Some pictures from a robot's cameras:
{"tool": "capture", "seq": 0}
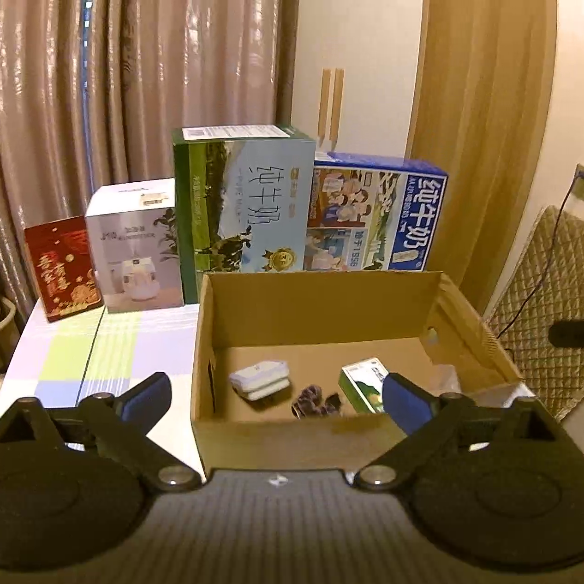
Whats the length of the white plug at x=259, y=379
2.8 in

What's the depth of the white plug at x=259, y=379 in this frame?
15.5 in

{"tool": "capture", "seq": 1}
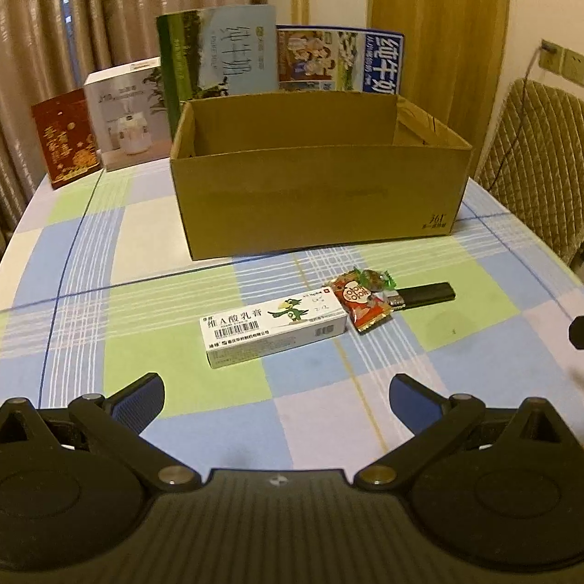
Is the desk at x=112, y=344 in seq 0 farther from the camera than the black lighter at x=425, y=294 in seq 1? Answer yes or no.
yes

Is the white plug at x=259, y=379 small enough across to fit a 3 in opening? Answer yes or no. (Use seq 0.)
yes

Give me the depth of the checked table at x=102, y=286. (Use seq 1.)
14.3 in

